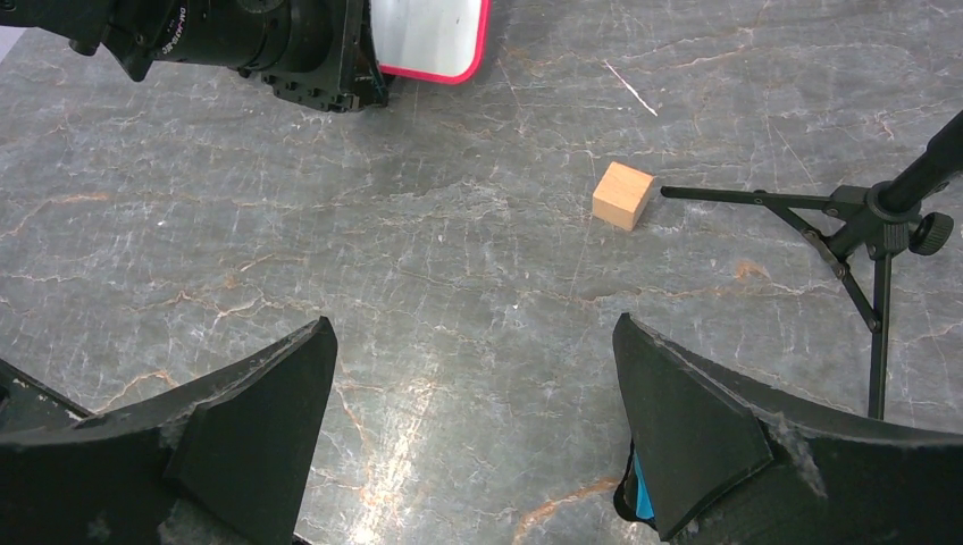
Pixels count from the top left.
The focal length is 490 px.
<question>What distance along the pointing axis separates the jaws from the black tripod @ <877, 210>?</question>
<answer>3.7 in more.</answer>
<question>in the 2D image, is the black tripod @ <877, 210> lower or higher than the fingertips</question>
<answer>The black tripod @ <877, 210> is higher in the 2D image.</answer>
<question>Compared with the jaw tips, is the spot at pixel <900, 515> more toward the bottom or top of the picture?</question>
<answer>The spot at pixel <900, 515> is closer to the bottom edge than the jaw tips.</answer>
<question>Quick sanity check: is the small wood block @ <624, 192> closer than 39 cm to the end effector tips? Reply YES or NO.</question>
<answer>YES.</answer>
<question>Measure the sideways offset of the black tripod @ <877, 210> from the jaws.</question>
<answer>7.8 in to the right, approximately.</answer>
